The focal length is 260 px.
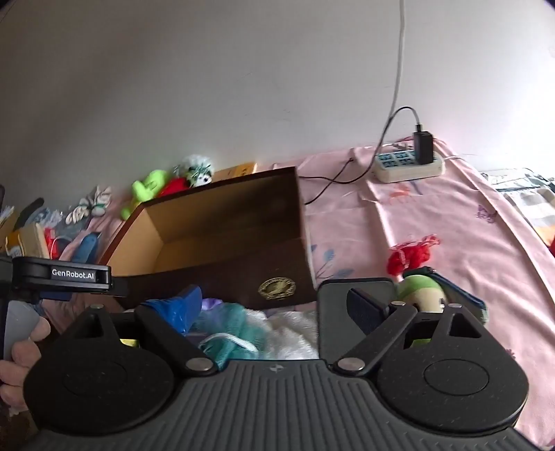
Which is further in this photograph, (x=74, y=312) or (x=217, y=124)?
(x=217, y=124)

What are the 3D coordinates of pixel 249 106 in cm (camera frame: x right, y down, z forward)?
(-7.8, -32.5, 65.1)

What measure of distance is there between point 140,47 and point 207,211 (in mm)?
547

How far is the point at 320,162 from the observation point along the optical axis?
0.679 m

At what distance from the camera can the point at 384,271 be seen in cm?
34.0

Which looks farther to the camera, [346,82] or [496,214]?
[346,82]

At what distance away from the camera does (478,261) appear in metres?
0.301

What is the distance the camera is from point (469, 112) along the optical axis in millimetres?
621

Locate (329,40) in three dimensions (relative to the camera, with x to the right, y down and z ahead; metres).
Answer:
(0.135, -0.486, 0.540)

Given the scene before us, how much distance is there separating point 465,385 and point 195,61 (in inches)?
30.03

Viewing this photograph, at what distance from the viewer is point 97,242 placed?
56.4cm

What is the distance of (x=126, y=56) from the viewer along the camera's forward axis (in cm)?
53.4

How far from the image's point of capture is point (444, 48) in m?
0.509

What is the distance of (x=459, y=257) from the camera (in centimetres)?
31.9

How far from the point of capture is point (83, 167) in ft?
2.379

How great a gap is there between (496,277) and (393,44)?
0.631 metres

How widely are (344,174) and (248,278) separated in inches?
16.06

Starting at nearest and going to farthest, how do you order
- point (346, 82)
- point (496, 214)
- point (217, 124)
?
point (496, 214)
point (346, 82)
point (217, 124)

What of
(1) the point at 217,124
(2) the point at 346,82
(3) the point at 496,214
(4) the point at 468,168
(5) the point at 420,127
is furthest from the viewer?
(1) the point at 217,124

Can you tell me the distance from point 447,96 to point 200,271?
0.830 m

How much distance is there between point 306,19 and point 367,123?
34.5cm

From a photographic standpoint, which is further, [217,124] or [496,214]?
[217,124]

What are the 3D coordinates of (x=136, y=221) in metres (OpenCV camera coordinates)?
(-0.271, -0.008, 0.442)
